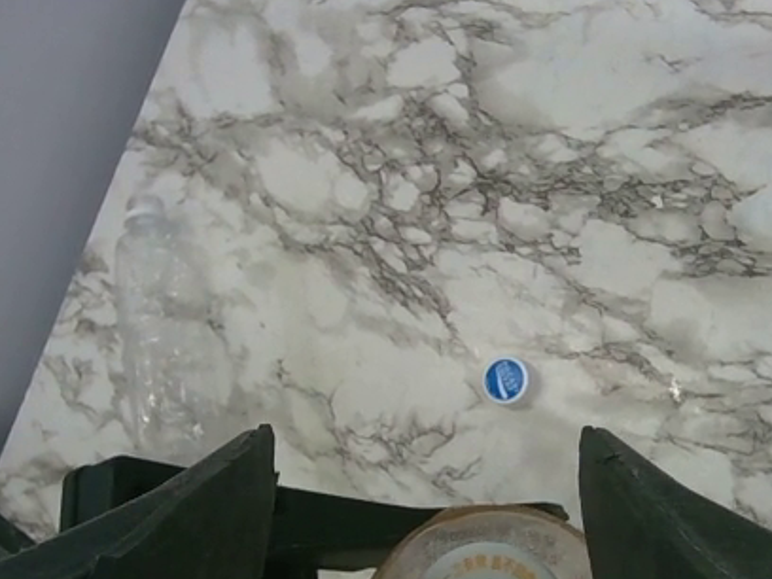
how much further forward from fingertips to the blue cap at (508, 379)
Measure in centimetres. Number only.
19.0
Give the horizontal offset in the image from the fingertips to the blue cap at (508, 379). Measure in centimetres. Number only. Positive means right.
+4.0
